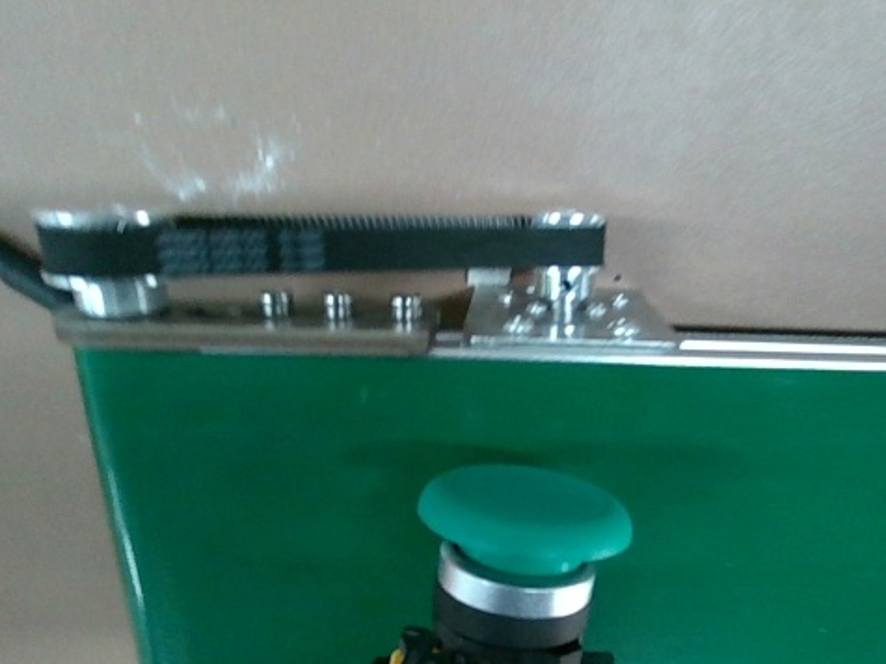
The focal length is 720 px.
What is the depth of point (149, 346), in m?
0.154
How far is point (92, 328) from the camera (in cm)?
15.4
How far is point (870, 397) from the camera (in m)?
0.163
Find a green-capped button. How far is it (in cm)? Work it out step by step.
Position in the image: (525, 521)
Edge pixels: (423, 520), (630, 520)
Span in the image = 630 - 423 = 207 px
Real span ≈ 3.9 cm
Depth = focal length · real span / span in the image = 720 · 3.9 / 207 = 13.6 cm
